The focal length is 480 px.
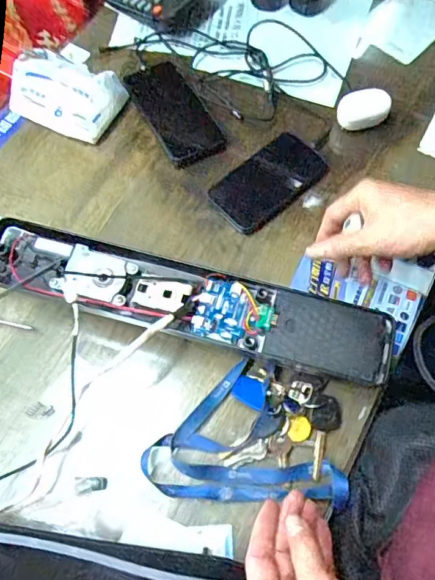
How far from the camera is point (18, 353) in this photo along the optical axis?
0.53 metres

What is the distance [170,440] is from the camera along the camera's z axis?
18.52 inches

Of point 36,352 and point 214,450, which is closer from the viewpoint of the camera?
point 214,450

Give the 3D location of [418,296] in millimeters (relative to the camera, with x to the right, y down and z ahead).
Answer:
(225, 8, 538)

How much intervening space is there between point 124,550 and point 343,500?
200 mm

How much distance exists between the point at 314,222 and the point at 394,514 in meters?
0.32

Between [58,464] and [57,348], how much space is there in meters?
0.12

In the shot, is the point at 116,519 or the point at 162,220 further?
the point at 162,220

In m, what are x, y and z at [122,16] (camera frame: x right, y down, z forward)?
(-0.146, -0.421, 0.740)

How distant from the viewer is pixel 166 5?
0.72 m

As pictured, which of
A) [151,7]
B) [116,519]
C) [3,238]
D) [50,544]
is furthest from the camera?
[151,7]

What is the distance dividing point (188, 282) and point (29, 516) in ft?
0.85

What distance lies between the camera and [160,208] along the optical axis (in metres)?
0.60

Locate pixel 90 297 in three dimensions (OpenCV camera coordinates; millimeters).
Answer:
(-126, 8, 478)

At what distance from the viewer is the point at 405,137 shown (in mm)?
632

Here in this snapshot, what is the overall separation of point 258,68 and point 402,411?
0.49 m

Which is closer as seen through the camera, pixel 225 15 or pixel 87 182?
pixel 87 182

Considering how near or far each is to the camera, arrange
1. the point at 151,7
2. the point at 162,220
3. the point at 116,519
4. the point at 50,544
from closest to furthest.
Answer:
the point at 50,544, the point at 116,519, the point at 162,220, the point at 151,7

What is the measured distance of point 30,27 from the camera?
2.764 feet

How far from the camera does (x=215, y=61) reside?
2.267 feet

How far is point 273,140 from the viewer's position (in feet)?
2.04

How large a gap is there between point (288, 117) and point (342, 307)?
304mm

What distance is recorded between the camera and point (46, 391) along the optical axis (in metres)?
0.51
